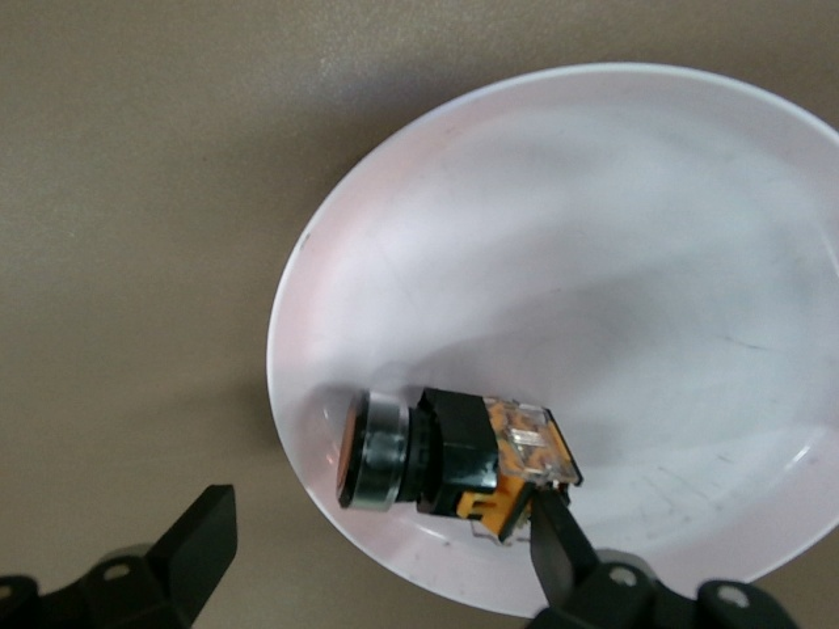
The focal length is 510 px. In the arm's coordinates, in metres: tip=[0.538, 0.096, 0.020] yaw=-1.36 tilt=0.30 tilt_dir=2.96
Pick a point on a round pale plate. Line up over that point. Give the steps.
Round pale plate: pixel (595, 243)
Where the gripper would land: (389, 501)
Error right in the picture ≈ 0.059 m
Error up in the picture ≈ 0.080 m
Picture right, in the arm's axes = (cos(yaw), sin(yaw)) = (cos(-1.36), sin(-1.36)) = (0.209, -0.978)
Picture up, in the arm's axes = (-sin(yaw), cos(yaw)) = (0.978, 0.209)
Move = error right * picture right + error up * picture up = 0.059 * (0.209, -0.978) + 0.080 * (0.978, 0.209) = (0.091, -0.041) m
Goal = tip + move = (0.538, 0.096) + (0.091, -0.041) = (0.629, 0.055) m
Distance to move = sqrt(0.091^2 + (-0.041)^2) = 0.100 m
Lined up already (within 0.02 m)? 0.100 >= 0.02, so no
